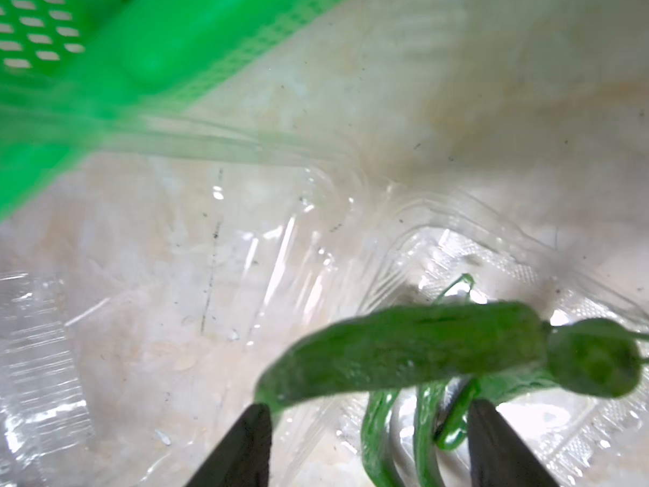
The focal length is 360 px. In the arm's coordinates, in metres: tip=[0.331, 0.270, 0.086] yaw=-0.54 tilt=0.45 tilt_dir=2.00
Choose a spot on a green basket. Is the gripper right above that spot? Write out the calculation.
Green basket: pixel (19, 14)
Where the gripper would land: (428, 312)
Gap right in the image ≈ -0.183 m
Gap up in the image ≈ 0.122 m
Image right, in the arm's axes = (cos(yaw), sin(yaw)) = (cos(-0.54), sin(-0.54)) = (0.858, -0.514)
Image up, in the arm's axes = (-sin(yaw), cos(yaw)) = (0.514, 0.858)
Move = gap right × image right + gap up × image up = -0.183 × (0.858, -0.514) + 0.122 × (0.514, 0.858) = (-0.094, 0.199) m
New position = tip + move = (0.331, 0.270) + (-0.094, 0.199) = (0.237, 0.469) m
Length of the move = √((-0.094)² + 0.199²) = 0.220 m
Lined up (within 0.02 m)? 0.220 ≥ 0.02, so no
